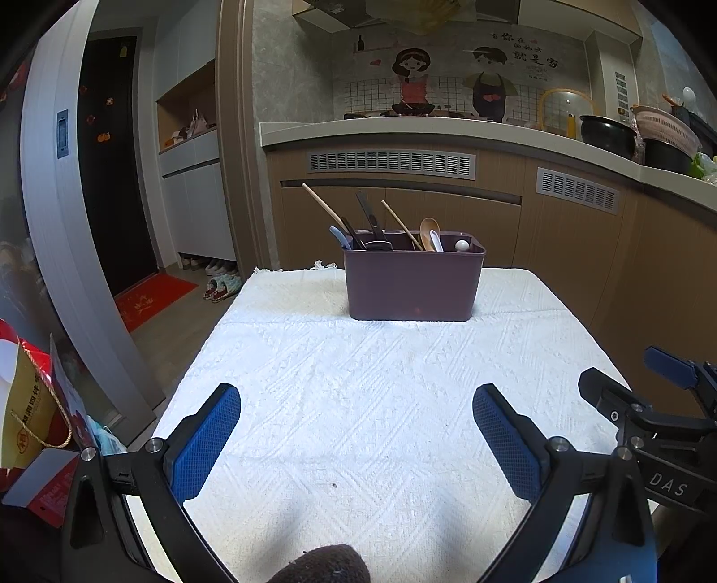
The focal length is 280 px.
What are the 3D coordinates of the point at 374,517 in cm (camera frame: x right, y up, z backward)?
(1.4, -16.4, -16.7)

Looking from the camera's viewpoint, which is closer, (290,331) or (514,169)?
(290,331)

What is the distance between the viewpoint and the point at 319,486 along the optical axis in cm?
19.2

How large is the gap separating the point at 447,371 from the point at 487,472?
0.434 feet

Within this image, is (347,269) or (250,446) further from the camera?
(347,269)

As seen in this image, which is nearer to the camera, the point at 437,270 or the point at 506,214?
the point at 437,270

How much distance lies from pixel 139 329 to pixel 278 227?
105.3cm

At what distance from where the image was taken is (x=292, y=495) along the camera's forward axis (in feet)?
0.600

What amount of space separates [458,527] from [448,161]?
0.857 m

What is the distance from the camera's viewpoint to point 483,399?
0.098 meters

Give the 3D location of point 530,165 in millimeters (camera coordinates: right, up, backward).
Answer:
(506, 407, -613)

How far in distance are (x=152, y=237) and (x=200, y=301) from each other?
37.54 inches

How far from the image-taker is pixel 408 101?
3.635ft

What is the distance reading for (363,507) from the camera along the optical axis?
0.574ft

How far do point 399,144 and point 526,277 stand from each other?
565 millimetres

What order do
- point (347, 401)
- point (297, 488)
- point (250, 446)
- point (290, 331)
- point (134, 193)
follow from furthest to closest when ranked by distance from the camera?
1. point (134, 193)
2. point (290, 331)
3. point (347, 401)
4. point (250, 446)
5. point (297, 488)

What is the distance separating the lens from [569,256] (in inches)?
26.67

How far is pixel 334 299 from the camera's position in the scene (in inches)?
17.56

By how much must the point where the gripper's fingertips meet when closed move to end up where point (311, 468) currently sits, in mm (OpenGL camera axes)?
(-39, -106, -76)

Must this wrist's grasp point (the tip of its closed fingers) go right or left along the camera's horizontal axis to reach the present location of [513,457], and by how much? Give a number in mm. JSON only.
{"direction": "right", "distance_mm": 51}

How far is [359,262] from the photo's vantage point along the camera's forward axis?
13.66 inches

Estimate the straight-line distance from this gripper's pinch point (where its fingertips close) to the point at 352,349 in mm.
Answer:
213

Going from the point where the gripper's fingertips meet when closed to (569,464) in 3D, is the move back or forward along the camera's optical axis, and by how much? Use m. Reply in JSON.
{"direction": "back", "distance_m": 0.080}

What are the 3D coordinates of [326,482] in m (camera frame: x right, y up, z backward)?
(-0.026, -0.147, -0.195)

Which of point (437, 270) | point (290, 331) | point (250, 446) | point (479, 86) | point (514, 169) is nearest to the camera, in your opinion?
point (250, 446)

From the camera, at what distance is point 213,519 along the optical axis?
15.2cm

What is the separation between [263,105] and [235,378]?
3.552 ft
